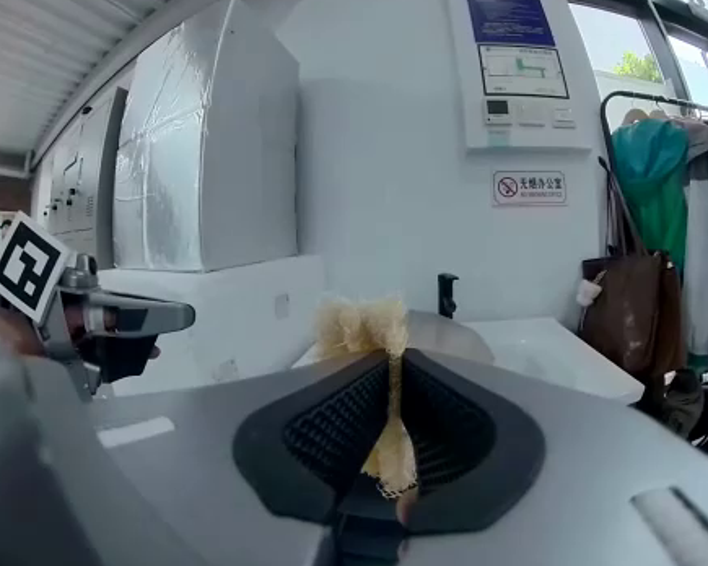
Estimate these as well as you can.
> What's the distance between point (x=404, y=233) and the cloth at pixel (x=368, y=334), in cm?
about 67.1 cm
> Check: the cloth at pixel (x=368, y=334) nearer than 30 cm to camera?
yep
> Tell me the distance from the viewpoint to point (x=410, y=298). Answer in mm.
about 778 mm
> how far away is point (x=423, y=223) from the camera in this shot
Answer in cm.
about 72.5 cm
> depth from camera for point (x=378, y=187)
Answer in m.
about 0.743 m
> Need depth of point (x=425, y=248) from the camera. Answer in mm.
about 737 mm
